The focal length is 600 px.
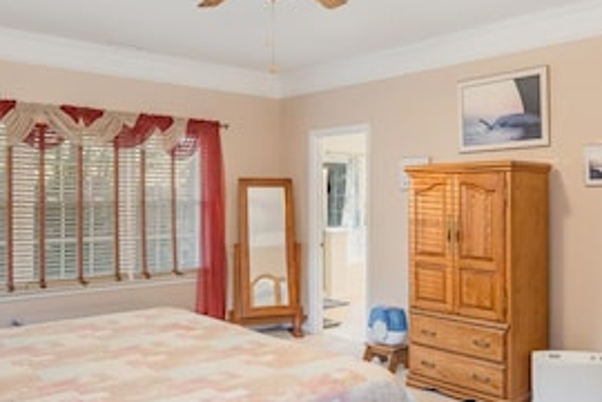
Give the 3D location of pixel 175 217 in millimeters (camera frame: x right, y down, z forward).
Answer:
(-1067, 156, 5446)

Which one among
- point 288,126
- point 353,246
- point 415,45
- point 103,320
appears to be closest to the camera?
point 103,320

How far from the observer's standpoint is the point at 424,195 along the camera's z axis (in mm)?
4242

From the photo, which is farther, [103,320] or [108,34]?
[108,34]

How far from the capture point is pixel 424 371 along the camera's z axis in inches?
165

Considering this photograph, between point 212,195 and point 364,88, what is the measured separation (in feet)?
5.50

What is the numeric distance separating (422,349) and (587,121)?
194 centimetres

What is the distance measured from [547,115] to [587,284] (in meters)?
1.18

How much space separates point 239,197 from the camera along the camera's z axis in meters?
5.88

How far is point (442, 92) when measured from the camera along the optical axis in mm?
4674

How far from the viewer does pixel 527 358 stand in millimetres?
3773

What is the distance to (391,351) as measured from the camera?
4.60 meters

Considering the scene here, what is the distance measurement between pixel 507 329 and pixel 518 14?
2.12 metres

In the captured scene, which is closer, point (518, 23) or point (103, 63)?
point (518, 23)

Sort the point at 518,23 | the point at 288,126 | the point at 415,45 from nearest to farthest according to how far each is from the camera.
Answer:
the point at 518,23 < the point at 415,45 < the point at 288,126

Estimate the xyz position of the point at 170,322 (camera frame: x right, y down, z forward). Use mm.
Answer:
(-668, 650, 3269)

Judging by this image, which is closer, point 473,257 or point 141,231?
point 473,257

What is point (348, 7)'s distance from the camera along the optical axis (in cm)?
397

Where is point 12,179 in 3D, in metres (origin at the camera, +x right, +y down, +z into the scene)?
(-2.08, -0.15, 4.71)

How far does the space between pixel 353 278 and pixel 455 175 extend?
420 centimetres

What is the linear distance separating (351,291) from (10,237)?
4.40 metres

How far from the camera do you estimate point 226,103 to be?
230 inches

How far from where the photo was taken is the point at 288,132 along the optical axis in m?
6.14
